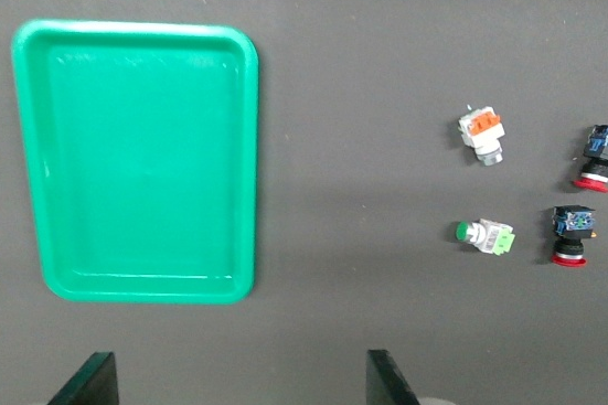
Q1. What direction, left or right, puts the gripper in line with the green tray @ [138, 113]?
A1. Left

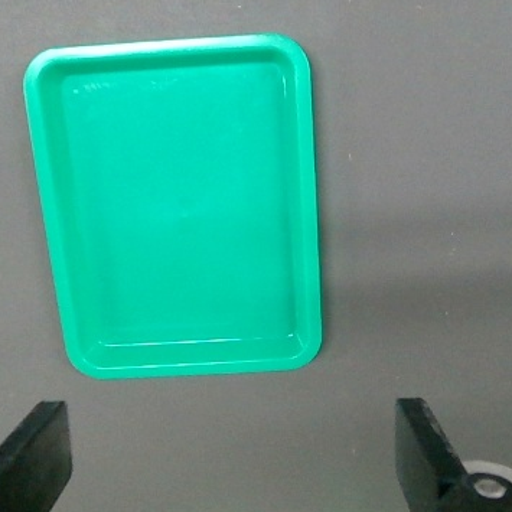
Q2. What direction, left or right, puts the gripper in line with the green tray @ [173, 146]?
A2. Left

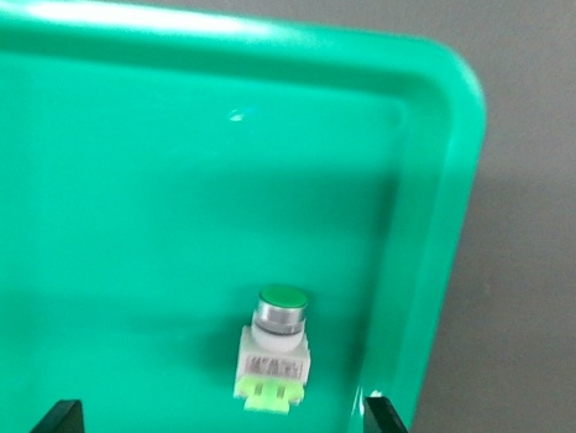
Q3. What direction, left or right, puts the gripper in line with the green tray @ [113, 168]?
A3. Left

